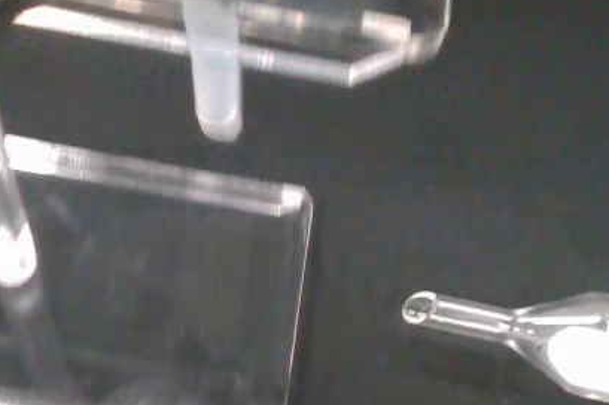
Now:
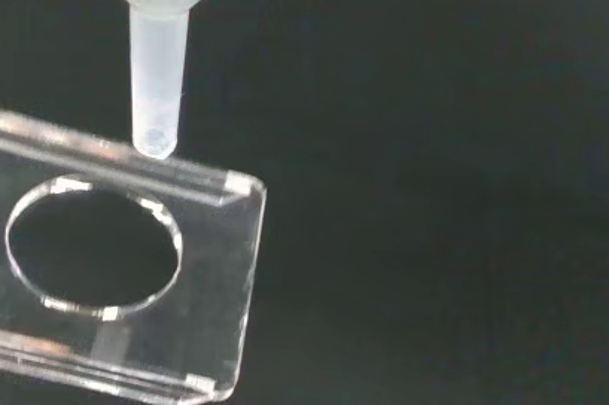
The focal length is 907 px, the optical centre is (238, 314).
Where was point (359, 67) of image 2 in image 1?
out of view
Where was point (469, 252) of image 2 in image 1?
out of view
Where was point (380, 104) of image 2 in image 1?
out of view
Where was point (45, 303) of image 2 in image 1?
out of view
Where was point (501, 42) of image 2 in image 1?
out of view
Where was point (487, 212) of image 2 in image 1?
out of view
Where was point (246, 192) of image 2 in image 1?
out of view
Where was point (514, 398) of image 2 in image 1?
out of view
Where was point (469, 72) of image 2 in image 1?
out of view
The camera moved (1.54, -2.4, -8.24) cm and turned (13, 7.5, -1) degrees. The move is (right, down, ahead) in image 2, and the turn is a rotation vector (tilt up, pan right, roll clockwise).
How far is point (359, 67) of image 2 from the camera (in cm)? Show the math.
In image 1: out of view, so can't triangulate
Depth ~ 61.6 cm
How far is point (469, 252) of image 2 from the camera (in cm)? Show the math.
In image 1: out of view, so can't triangulate
Depth ~ 53.7 cm
